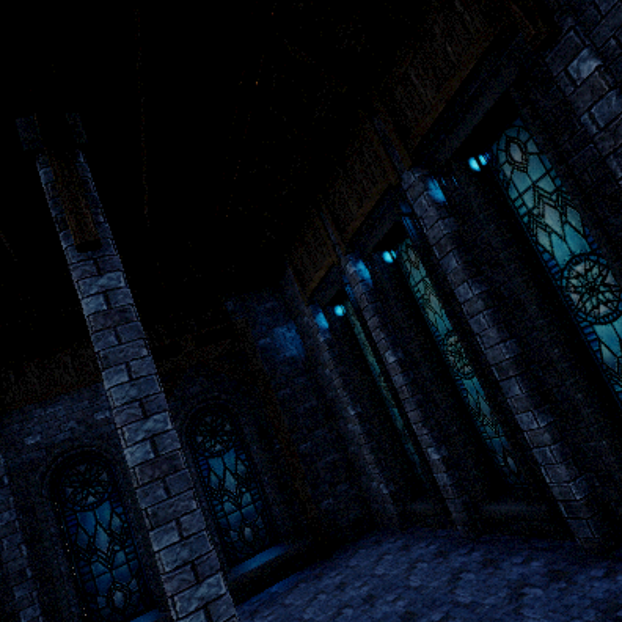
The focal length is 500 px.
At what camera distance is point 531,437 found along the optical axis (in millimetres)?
6641

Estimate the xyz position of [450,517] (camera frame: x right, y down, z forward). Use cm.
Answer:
(280, 407, 986)

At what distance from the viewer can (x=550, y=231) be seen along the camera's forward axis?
599 cm

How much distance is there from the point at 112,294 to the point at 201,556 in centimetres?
281

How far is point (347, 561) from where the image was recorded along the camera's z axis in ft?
36.6

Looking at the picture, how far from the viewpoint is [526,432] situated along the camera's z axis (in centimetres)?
670

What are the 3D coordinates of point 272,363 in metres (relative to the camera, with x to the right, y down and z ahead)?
(-0.97, 1.41, 13.80)

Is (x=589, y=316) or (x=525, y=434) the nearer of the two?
(x=589, y=316)

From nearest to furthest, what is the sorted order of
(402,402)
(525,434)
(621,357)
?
(621,357) → (525,434) → (402,402)

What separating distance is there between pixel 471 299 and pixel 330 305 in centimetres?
546

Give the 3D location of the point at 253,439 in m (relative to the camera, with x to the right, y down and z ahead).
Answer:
(-1.36, 3.19, 12.85)

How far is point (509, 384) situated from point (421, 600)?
3440mm

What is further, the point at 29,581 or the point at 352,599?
the point at 29,581

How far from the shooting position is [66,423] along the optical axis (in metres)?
12.1

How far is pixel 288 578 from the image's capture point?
12027mm

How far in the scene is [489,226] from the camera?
21.2 feet

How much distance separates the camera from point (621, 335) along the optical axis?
5.51 meters

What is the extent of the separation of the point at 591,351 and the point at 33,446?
11.5 metres

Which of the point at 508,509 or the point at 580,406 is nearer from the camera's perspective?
the point at 580,406

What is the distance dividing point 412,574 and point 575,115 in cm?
749

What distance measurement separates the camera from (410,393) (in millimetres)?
9367

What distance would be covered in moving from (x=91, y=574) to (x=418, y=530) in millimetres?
7223

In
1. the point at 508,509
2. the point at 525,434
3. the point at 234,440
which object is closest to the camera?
the point at 525,434
